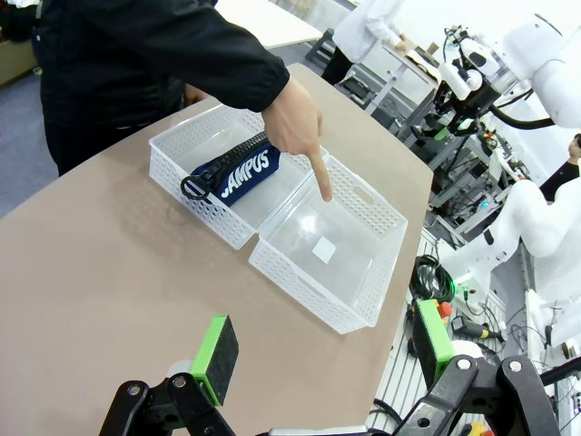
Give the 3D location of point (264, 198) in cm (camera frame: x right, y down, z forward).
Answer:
(-4.9, -4.5, 59.7)

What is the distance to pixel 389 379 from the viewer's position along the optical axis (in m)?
0.667

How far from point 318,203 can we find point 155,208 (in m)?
0.320

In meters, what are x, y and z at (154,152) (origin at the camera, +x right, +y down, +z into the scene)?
(-0.202, -0.105, 0.450)

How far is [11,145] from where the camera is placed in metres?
1.231

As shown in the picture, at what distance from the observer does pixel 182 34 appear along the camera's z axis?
334 millimetres

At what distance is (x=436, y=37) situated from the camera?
303.1 cm

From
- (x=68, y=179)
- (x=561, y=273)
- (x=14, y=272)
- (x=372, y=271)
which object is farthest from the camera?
(x=561, y=273)

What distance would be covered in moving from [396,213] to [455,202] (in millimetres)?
2387

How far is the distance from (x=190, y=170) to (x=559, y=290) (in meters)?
3.281

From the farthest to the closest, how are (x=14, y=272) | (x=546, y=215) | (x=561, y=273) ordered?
(x=561, y=273) → (x=546, y=215) → (x=14, y=272)

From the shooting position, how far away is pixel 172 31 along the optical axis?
331 millimetres

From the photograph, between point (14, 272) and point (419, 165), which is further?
point (419, 165)

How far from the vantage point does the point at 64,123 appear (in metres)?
0.528

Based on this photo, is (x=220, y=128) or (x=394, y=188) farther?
(x=394, y=188)

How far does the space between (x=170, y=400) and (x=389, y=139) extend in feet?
3.442

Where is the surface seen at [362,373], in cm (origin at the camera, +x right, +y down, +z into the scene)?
(11.4, 24.1, 48.4)

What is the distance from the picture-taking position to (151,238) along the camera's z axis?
1.462 feet

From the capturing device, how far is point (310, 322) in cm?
49.5

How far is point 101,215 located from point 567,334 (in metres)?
1.183

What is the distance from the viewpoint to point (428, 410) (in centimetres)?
7.1

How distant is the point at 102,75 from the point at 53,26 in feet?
0.445

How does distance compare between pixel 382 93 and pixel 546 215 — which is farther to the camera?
pixel 382 93
